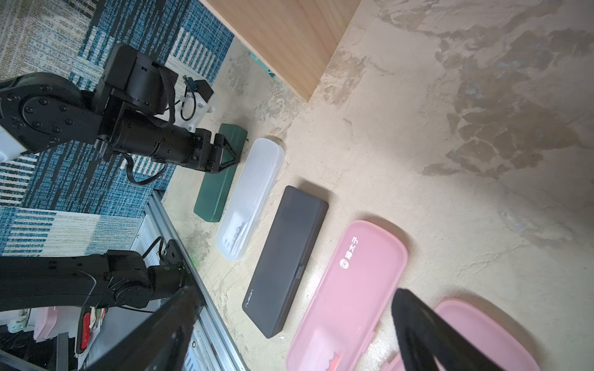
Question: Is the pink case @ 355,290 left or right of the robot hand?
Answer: Right

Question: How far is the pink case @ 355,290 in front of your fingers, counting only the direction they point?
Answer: 104 mm

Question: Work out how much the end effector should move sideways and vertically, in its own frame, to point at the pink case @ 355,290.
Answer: Right by 71 mm / down by 124 mm

